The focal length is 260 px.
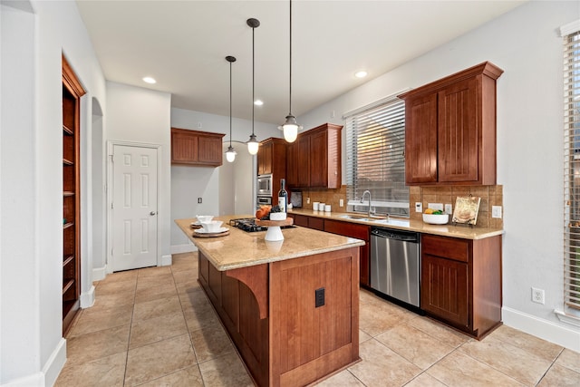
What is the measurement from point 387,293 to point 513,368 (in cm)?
121

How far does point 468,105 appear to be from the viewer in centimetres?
244

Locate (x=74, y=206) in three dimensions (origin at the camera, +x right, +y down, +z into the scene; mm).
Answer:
(-2235, 132, 2648)

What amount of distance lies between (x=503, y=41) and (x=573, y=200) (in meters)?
1.60

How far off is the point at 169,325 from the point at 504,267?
3.24 metres

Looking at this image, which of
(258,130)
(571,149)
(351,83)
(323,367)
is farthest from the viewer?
(258,130)

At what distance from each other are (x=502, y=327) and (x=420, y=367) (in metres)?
1.18

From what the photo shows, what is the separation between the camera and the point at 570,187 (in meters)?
2.06

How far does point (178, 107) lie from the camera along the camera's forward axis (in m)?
5.17

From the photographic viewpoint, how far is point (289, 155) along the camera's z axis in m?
5.47

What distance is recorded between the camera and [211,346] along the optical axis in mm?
2080

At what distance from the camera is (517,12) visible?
2.37 m

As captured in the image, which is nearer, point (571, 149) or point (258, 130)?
point (571, 149)

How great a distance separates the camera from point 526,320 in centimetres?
229

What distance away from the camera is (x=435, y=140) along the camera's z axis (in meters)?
2.72

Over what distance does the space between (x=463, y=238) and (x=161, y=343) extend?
2711 mm

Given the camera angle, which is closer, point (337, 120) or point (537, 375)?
point (537, 375)

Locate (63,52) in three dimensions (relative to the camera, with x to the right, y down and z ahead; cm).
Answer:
(-184, -115, 208)

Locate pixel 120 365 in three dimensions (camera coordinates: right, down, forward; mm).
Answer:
(-1233, 1256, 1860)

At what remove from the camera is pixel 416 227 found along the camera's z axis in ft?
8.69

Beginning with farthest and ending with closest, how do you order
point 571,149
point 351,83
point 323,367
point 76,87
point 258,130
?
point 258,130 > point 351,83 > point 76,87 > point 571,149 > point 323,367

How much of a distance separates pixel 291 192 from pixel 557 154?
4.14 metres

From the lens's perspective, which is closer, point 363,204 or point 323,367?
point 323,367
